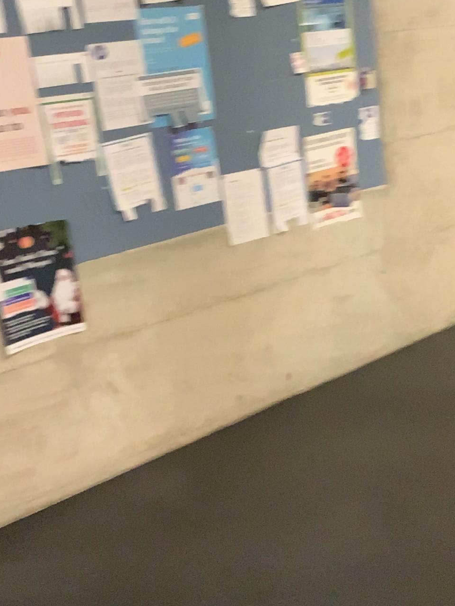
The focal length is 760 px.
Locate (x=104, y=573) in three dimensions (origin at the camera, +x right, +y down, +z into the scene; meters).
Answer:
(-0.38, 0.83, 2.37)

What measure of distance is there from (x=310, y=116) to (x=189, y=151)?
2.04 feet

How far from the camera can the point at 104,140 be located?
2.69 meters

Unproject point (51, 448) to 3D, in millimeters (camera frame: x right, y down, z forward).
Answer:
(-639, 530, 2785)

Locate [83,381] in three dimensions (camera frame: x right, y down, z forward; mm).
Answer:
(-531, 290, 2816)

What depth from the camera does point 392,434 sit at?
2988 millimetres

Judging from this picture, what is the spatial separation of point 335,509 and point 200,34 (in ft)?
5.89

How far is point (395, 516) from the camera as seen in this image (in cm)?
247

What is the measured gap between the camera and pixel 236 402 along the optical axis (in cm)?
325

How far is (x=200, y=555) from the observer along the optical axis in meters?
2.40

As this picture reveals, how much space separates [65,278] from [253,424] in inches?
41.4

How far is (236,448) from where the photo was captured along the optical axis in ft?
9.98

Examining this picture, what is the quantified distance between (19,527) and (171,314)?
37.2 inches

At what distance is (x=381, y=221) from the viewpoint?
3553 mm

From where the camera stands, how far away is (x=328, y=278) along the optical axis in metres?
3.43

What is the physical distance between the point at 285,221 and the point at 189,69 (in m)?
0.77

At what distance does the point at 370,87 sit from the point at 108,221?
4.63 feet

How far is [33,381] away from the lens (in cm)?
271
